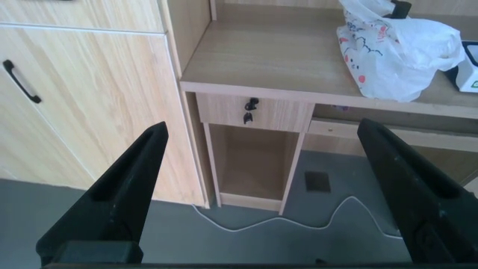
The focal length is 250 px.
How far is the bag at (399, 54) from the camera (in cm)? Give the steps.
True span: about 13.7 cm
Endpoints: (395, 100), (403, 19)
Span in pixels = sqrt((403 - 395)^2 + (100 - 19)^2) = 81 px
Distance from the camera = focal length * true span / span in pixels = 250 * 13.7 / 81 = 42.3 cm
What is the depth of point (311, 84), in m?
0.51
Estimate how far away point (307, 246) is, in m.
0.91
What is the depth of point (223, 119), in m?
0.60
